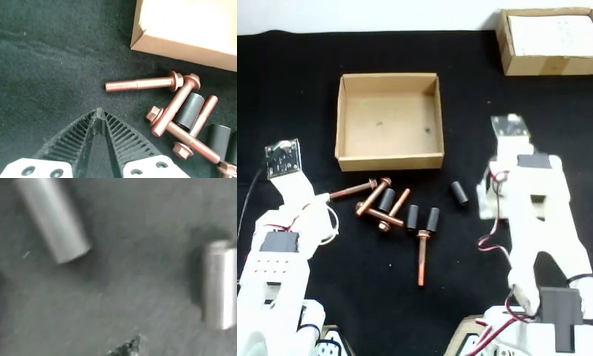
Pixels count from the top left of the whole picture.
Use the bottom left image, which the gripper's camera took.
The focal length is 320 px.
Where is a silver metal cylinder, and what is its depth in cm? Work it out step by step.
Location: (222, 285)
Opposite edges: (220, 329), (223, 240)
Apparent size = √((223 - 220)² + (329 - 240)²) = 89 px
Real size ≈ 3.9 cm
Depth = focal length · real size / apparent size = 320 · 3.9 / 89 = 14.0 cm
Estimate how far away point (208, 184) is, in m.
0.135
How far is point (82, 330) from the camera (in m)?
0.159
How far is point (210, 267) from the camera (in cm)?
13.6
